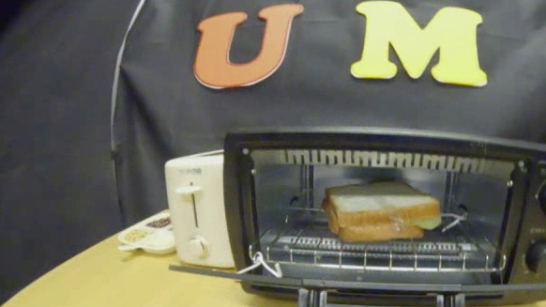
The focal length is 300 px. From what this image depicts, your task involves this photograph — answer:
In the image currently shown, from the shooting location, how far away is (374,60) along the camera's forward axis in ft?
2.226

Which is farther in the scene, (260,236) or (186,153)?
(186,153)

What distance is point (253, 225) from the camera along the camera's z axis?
0.247 meters

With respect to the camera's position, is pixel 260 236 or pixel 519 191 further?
pixel 260 236

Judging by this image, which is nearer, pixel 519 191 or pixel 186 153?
pixel 519 191

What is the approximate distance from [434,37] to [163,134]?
0.755 metres

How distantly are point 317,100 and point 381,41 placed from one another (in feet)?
0.758

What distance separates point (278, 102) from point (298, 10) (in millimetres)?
305

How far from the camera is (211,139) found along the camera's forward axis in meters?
0.803

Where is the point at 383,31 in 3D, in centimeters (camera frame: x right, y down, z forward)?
(23.1, -36.5, 66.8)

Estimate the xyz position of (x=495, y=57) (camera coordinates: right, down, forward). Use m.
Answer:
(0.504, -0.323, 0.579)

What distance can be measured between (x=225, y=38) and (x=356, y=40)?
0.357m

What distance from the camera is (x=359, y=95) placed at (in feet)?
2.276

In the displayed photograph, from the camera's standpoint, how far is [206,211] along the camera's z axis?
33.6 cm

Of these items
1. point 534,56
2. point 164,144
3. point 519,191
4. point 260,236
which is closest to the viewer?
point 519,191

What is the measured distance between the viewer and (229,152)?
0.245m

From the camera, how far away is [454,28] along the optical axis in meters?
0.611

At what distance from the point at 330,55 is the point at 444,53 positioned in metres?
0.274

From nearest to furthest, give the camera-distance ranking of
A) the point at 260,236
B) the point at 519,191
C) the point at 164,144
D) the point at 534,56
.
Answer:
the point at 519,191
the point at 260,236
the point at 534,56
the point at 164,144

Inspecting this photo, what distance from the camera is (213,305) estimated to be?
0.884 ft

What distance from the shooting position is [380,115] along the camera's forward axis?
67.9 centimetres

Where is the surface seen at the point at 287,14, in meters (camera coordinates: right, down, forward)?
(-0.006, -0.437, 0.744)

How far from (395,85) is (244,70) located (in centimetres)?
38.4
